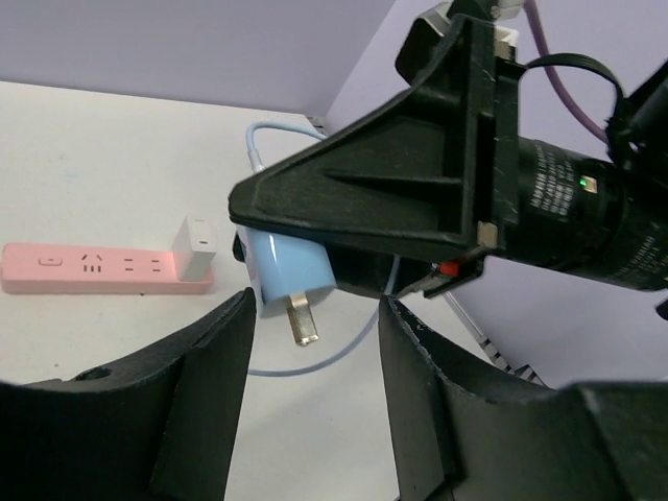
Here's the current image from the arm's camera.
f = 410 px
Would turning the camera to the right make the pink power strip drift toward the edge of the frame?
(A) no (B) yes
(B) yes

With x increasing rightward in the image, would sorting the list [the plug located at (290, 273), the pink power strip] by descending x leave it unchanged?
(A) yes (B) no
(A) yes

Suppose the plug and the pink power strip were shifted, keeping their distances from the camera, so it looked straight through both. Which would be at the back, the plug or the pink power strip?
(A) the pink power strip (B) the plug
(A) the pink power strip

